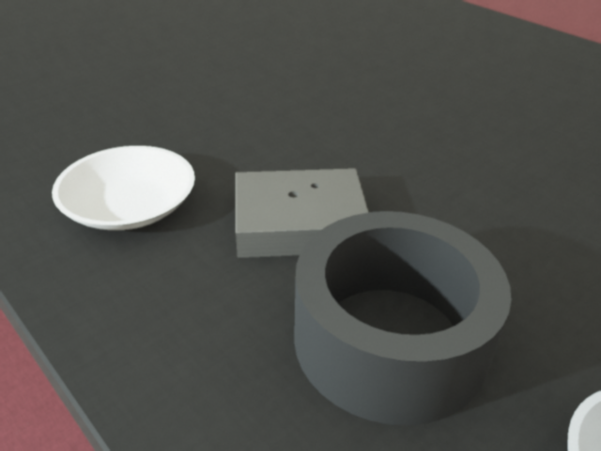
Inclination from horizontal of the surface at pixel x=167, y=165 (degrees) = 50
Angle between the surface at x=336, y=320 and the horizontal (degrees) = 0
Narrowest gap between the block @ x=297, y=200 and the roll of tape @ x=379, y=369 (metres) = 0.020
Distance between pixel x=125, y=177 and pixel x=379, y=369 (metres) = 0.256
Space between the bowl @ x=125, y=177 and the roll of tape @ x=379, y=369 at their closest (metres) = 0.107
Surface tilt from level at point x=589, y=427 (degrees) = 54
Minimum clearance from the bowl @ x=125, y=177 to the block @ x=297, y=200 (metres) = 0.029
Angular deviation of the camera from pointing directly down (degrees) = 51
